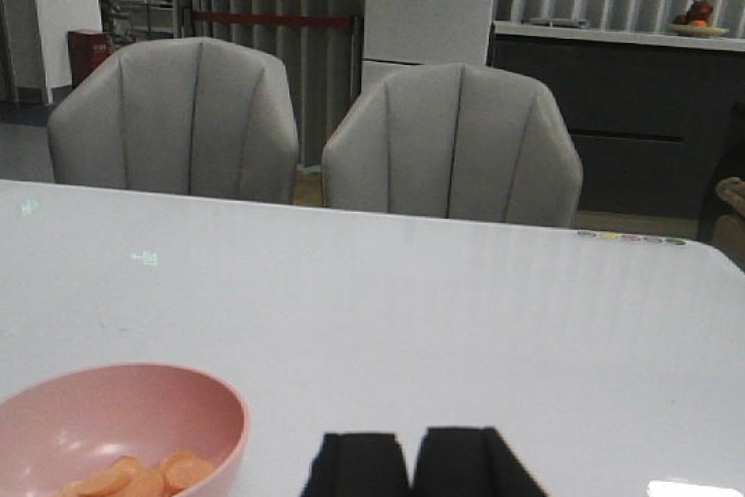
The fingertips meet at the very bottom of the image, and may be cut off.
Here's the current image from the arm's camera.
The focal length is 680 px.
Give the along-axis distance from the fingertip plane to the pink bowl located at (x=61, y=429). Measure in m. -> 0.225m or so.
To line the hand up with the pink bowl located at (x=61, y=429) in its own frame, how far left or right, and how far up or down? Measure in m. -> Move the gripper 0.186m to the left and 0.129m down.
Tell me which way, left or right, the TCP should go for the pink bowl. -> The pink bowl? left.
